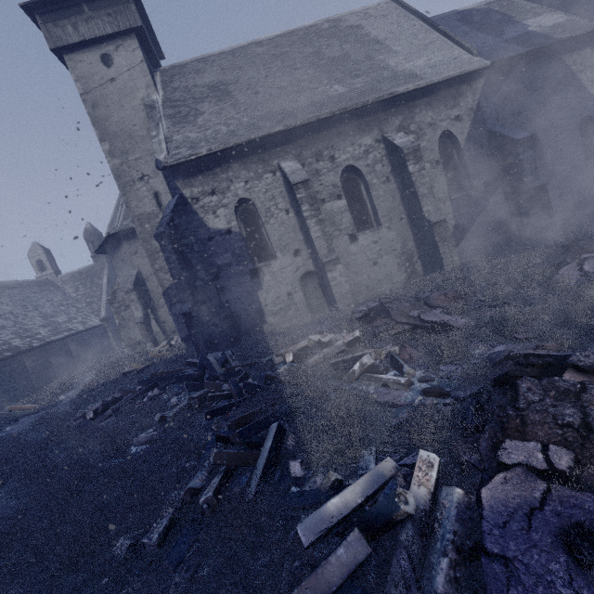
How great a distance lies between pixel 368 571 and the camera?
233 cm

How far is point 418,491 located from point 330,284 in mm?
8167

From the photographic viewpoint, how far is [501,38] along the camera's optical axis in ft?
43.2

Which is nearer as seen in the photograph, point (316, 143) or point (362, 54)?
point (316, 143)

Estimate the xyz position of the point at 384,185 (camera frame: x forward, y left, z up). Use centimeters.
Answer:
(1191, -352, 448)

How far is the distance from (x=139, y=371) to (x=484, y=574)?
1323 cm

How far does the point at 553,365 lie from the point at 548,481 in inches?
56.7

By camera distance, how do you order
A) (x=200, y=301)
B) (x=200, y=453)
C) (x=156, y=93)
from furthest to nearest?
(x=156, y=93) → (x=200, y=301) → (x=200, y=453)

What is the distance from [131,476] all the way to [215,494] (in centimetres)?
240

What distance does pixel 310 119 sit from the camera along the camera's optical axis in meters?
10.8

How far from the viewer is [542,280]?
628cm

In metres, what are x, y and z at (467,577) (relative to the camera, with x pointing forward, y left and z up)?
(2.05, -1.17, -1.94)

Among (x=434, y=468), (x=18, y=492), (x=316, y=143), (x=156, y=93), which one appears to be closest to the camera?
(x=434, y=468)

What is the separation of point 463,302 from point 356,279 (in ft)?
17.0

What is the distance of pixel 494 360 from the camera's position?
168 inches

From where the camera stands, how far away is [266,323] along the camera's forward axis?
38.7 ft

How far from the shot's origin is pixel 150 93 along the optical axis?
12.8 metres

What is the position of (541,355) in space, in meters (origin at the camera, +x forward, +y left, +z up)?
(3.38, -2.78, -0.66)

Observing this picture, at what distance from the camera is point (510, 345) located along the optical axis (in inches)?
187

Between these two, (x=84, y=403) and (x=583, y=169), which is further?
(x=583, y=169)

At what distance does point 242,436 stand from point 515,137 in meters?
13.9

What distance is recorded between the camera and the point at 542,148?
42.8 ft

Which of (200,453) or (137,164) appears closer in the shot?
(200,453)
